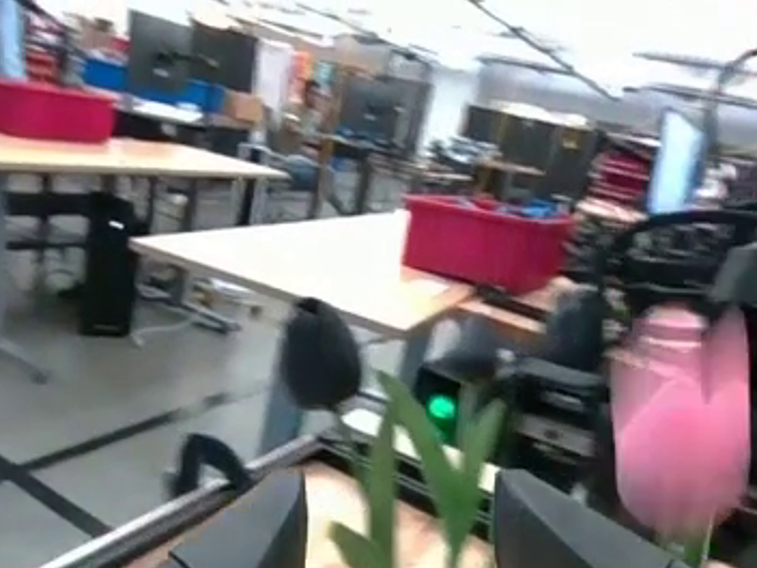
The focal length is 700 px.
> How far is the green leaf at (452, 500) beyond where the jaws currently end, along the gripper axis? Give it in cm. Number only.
23.5
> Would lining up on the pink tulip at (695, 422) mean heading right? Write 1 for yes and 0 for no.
1
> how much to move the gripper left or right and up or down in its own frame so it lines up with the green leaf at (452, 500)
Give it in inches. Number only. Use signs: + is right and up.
(+1.9, -5.2)
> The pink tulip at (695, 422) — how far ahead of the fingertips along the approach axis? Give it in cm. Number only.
13.5
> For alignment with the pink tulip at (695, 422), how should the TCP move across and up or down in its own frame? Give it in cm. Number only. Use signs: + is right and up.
(+11.6, -4.3)
